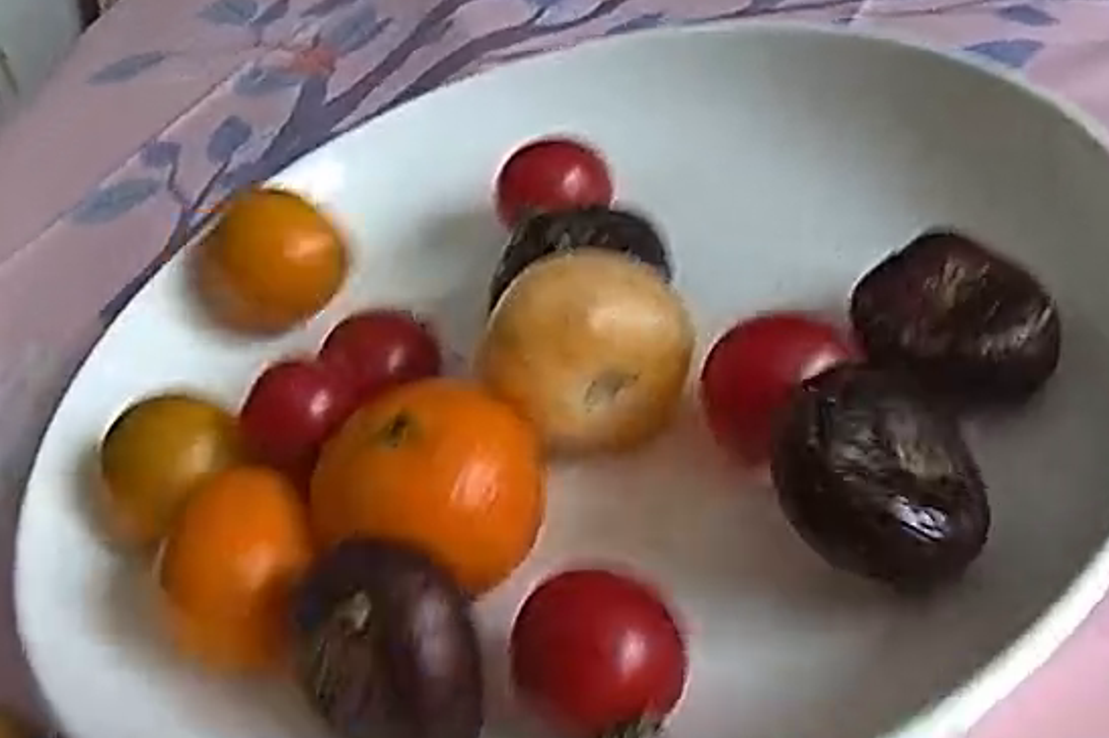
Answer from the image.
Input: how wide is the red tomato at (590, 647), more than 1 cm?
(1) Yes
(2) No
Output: 1
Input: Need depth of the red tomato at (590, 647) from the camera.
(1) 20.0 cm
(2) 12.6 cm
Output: 1
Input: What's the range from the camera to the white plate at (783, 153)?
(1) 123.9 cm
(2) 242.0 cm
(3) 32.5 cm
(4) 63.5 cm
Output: 3
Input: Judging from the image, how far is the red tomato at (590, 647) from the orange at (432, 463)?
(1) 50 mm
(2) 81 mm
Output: 1
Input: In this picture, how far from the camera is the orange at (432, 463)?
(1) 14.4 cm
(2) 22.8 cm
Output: 2
